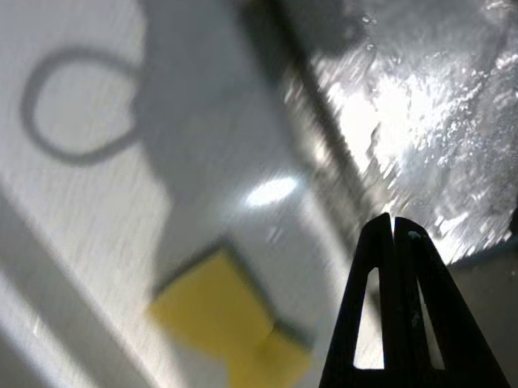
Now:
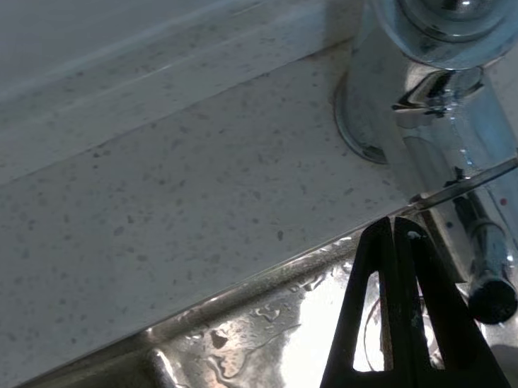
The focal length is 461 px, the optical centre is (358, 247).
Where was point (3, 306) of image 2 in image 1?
out of view
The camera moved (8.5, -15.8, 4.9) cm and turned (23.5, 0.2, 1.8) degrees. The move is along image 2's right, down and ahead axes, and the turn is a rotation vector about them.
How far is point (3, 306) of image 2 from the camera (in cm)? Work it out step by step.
Same point in image 1: out of view, so can't triangulate
Estimated depth ≈ 25.0 cm
